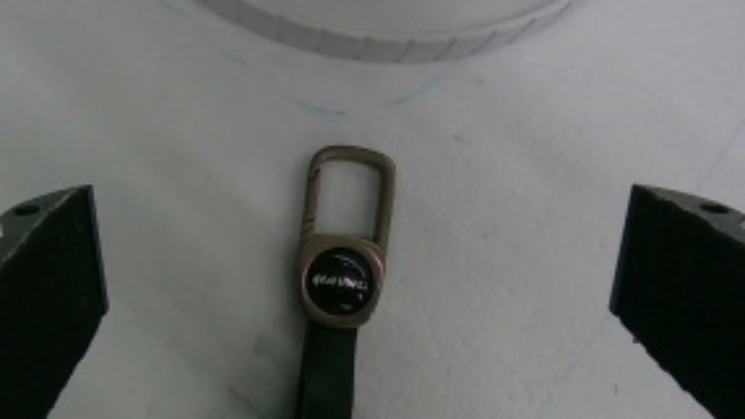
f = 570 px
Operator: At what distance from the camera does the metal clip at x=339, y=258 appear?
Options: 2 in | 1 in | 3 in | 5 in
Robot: 5 in
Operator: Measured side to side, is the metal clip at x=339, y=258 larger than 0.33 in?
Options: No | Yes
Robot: Yes
